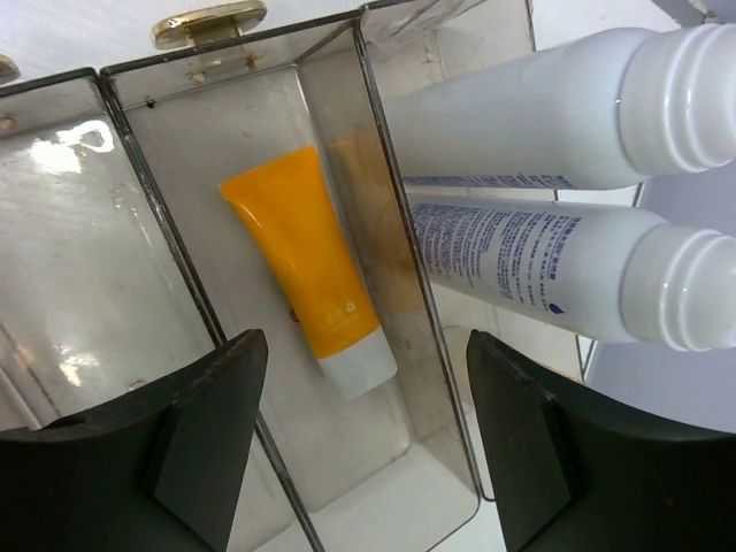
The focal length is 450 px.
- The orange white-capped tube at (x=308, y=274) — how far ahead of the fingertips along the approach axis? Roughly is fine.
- About 2 in along the axis.
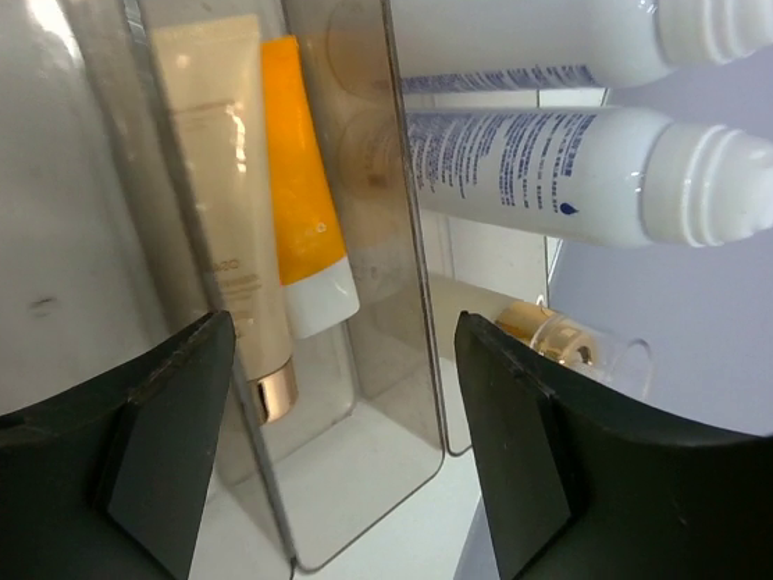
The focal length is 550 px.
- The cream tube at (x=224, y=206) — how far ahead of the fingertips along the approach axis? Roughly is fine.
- About 2 in along the axis.
